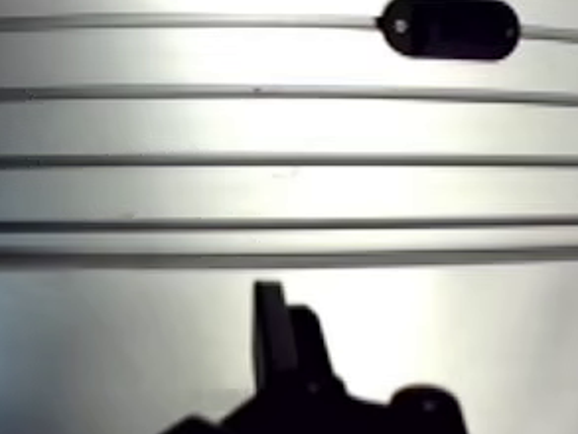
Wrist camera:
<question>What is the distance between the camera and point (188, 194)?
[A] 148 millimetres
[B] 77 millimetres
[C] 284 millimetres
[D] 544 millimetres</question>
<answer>D</answer>
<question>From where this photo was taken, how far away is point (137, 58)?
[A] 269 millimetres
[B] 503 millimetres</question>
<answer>B</answer>
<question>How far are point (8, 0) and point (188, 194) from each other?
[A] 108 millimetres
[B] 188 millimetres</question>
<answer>B</answer>
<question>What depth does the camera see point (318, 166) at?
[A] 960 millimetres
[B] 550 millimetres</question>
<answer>B</answer>
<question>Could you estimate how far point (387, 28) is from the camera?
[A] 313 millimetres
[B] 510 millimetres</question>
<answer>B</answer>
